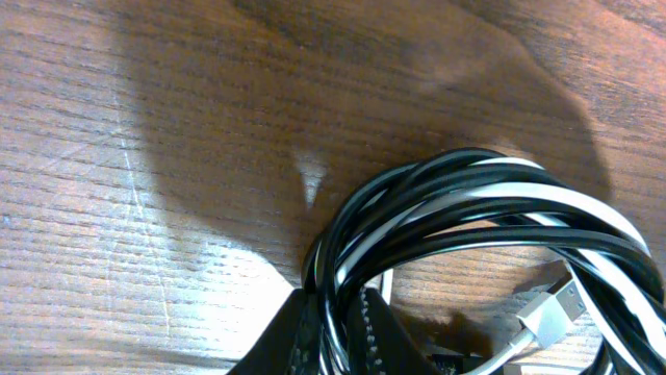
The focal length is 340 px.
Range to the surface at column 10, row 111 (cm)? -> 7.0 cm
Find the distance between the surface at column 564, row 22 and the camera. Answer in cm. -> 8.0 cm
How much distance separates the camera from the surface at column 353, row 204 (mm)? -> 86 mm
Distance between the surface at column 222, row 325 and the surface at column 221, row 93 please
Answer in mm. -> 71 mm
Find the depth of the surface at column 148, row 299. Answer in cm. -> 9.6 cm
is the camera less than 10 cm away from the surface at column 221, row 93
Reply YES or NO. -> YES
